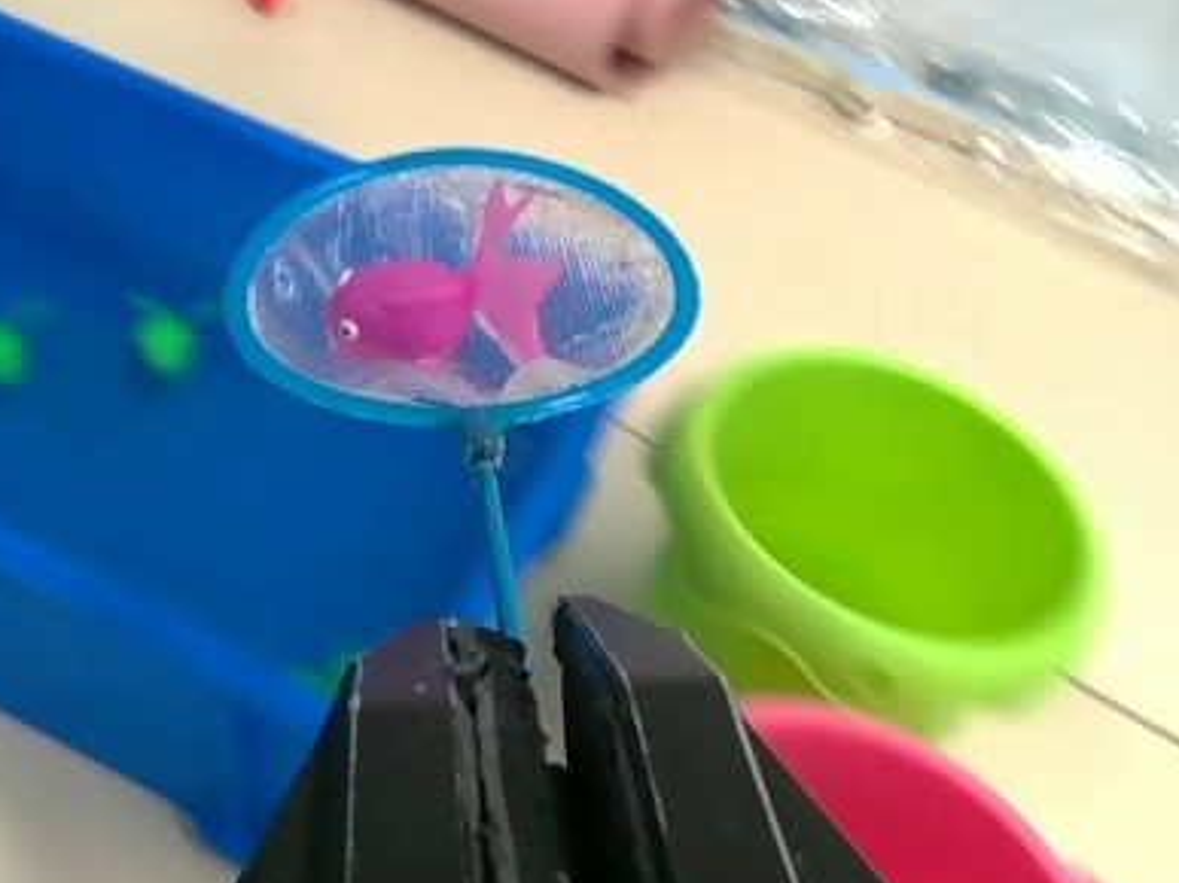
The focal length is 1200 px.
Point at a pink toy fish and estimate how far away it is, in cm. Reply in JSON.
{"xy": [403, 312], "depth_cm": 20.2}
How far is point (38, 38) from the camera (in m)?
0.373
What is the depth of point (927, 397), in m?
0.325
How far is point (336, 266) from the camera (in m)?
0.210
